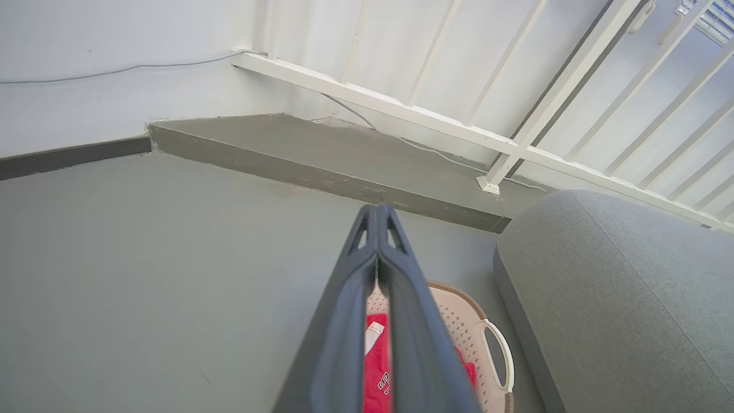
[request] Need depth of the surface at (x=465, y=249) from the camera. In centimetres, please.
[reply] 79.2 centimeters
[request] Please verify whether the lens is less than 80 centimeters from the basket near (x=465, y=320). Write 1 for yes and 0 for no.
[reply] 1
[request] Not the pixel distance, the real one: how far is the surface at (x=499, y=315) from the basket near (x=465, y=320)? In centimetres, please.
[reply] 22.5 centimeters
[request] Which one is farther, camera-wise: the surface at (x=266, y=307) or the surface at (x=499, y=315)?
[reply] the surface at (x=499, y=315)
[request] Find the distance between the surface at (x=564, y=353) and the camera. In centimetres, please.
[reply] 45.6 centimeters
